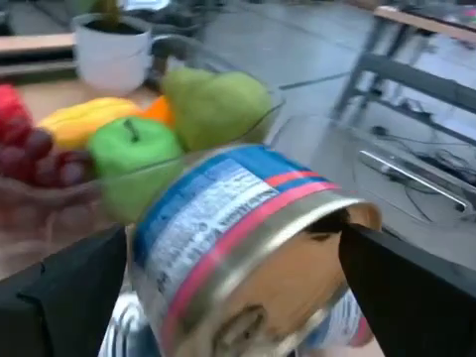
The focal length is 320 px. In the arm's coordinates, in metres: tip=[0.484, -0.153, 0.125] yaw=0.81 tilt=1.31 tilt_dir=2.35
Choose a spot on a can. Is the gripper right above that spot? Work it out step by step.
Can: at (237, 278)
Where the gripper would land: (231, 235)
Gap right in the picture ≈ -0.004 m
Gap up in the picture ≈ -0.029 m
Picture right, in the arm's axes = (cos(yaw), sin(yaw)) = (cos(0.81), sin(0.81)) = (0.689, 0.724)
Picture up, in the arm's axes = (-sin(yaw), cos(yaw)) = (-0.724, 0.689)
Move = gap right * picture right + gap up * picture up = -0.004 * (0.689, 0.724) + (-0.029) * (-0.724, 0.689) = (0.018, -0.023) m
Goal = tip + move = (0.484, -0.153) + (0.018, -0.023) = (0.502, -0.176) m
Distance to move = sqrt(0.018^2 + (-0.023)^2) = 0.029 m
Lined up (within 0.02 m)? 0.029 >= 0.02, so no
